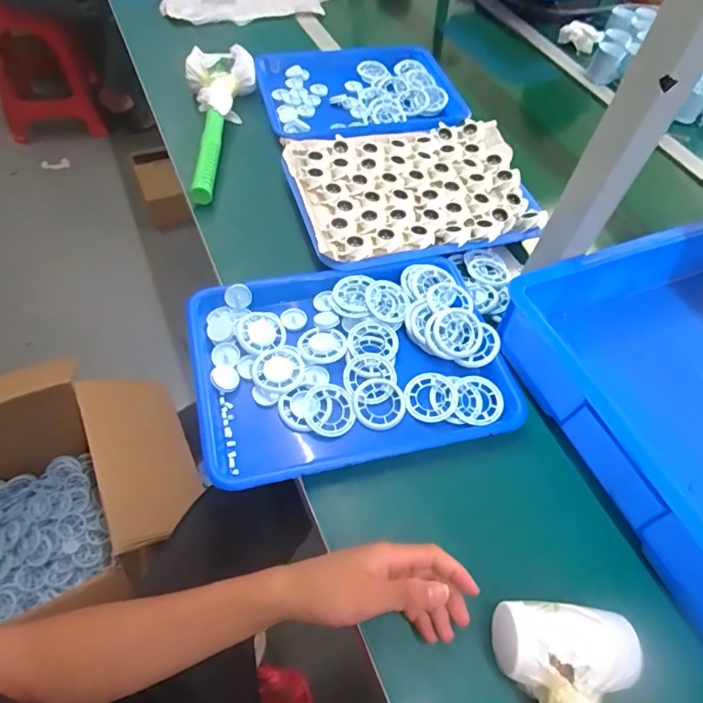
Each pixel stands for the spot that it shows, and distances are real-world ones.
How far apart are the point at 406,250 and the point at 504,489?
31.6cm

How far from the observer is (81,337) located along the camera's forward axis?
1.55 m

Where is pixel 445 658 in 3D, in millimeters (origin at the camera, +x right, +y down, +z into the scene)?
(80, 261, 407)

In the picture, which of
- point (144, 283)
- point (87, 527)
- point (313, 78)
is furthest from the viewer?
point (144, 283)

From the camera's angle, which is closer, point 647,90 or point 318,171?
point 647,90

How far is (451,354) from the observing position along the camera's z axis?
56.2 centimetres

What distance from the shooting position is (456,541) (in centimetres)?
55.8

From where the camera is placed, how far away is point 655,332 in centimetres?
64.1

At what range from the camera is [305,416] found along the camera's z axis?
1.695ft

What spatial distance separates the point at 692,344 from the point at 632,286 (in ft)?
0.37

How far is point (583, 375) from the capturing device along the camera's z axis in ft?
1.77

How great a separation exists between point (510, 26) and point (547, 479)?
1211 mm

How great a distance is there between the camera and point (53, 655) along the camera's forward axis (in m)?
0.36

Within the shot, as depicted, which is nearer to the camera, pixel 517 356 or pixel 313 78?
pixel 517 356

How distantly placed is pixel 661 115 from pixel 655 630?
0.54 m

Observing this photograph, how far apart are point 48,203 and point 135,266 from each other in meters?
0.40

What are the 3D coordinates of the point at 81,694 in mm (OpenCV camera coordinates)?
(-210, 267, 368)

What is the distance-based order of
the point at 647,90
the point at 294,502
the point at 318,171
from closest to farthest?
the point at 647,90 → the point at 294,502 → the point at 318,171

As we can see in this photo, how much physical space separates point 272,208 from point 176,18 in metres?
0.63

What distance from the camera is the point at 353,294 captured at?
2.002ft

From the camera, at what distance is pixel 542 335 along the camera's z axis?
0.55 metres

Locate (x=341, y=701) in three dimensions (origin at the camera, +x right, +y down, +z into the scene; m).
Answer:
(-0.021, 0.750, 1.023)

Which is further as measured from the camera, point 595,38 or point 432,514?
point 595,38
